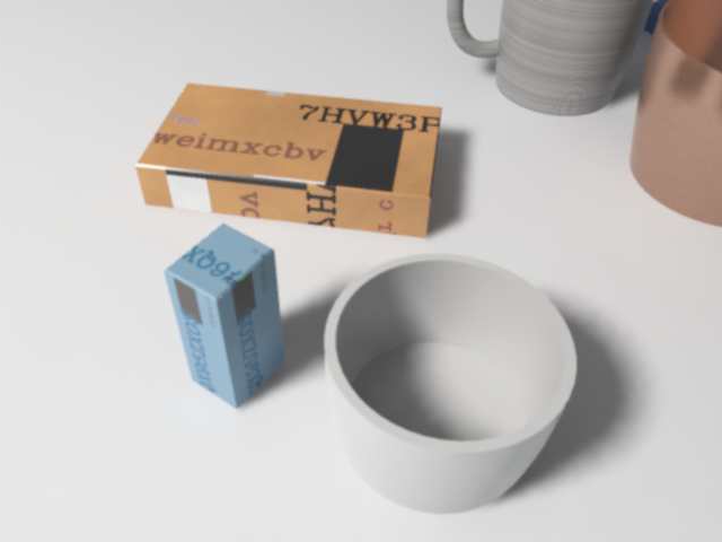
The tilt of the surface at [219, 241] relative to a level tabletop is 0 degrees.
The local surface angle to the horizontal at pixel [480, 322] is 84 degrees.
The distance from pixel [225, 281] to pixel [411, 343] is 9.1cm.
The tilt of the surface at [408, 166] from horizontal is 0 degrees.
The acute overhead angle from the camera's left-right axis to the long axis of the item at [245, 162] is 9 degrees.
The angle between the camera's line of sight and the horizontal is 46 degrees.
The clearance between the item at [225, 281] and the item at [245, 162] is 7.3cm.
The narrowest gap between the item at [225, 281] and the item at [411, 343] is 2.4cm.
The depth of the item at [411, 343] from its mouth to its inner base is 4.4cm.
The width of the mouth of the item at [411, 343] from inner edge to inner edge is 7.5cm.
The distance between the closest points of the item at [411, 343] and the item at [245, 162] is 6.2cm.
